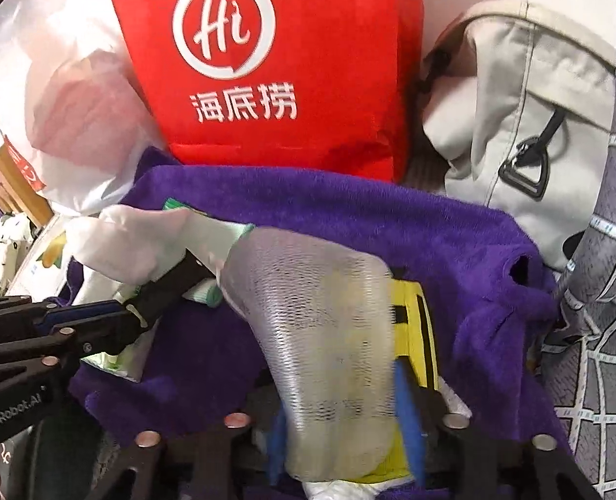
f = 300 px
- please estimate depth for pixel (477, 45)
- approximately 0.126m
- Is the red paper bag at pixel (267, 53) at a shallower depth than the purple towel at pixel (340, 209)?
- yes
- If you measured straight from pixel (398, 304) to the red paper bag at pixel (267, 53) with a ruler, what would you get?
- approximately 0.174m
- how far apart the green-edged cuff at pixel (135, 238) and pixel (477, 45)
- approximately 0.236m
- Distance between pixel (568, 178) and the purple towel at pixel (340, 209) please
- approximately 0.160m
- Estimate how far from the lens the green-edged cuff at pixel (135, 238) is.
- approximately 0.169m
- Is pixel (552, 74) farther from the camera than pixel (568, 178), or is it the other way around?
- pixel (568, 178)
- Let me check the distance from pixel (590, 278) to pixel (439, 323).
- approximately 0.093m
